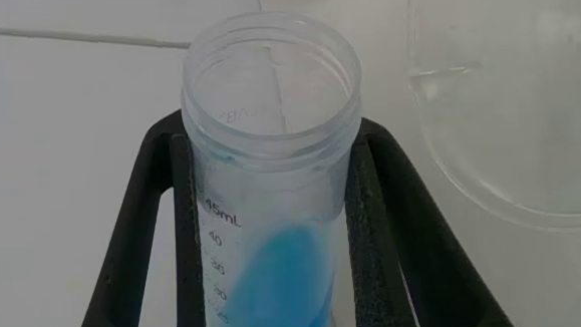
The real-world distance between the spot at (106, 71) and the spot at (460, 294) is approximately 32cm.
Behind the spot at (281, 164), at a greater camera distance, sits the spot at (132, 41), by 28cm.
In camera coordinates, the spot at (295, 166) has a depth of 11cm.
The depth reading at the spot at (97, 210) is 33cm.
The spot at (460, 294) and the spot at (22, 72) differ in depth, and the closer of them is the spot at (460, 294).
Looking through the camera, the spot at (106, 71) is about 37cm away.
